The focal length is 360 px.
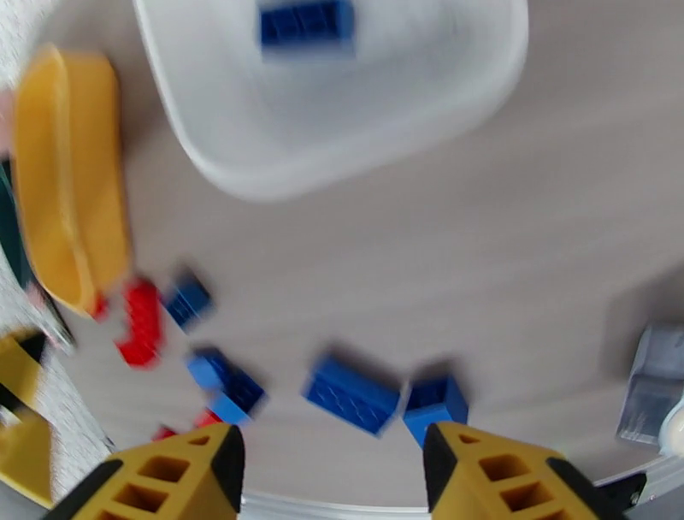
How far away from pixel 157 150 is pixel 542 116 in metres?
0.261

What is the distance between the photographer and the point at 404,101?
0.167m

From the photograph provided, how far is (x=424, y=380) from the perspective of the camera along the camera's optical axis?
9.15 inches

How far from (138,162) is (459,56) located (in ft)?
0.820

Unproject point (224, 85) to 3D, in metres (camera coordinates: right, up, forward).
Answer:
(-0.064, 0.099, 0.175)

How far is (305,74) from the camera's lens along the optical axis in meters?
0.180

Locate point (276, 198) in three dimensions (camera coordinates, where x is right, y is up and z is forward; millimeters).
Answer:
(-39, 41, 220)

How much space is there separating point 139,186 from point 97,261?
0.238 ft

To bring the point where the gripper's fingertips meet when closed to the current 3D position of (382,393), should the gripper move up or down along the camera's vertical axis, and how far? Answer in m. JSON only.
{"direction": "down", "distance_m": 0.039}

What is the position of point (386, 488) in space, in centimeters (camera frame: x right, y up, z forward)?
(4.6, -21.8, 29.7)

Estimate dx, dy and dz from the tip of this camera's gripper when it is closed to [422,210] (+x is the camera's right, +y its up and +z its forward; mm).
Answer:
(43, 78, 101)

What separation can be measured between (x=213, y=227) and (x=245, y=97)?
99mm

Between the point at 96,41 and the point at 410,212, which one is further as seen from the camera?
the point at 96,41

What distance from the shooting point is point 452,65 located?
0.490ft

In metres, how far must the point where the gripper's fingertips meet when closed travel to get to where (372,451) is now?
0.222

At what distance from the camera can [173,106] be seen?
0.144 meters

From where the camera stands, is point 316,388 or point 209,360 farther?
point 209,360

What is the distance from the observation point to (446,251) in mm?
194

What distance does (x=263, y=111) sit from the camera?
0.192m

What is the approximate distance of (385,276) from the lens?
214mm

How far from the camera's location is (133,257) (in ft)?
0.982

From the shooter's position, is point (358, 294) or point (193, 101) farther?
point (358, 294)

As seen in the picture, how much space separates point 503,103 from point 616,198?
8.1cm

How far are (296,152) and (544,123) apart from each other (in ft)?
0.456

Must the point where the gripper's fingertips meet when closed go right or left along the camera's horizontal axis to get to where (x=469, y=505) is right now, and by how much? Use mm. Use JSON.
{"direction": "right", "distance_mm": 24}
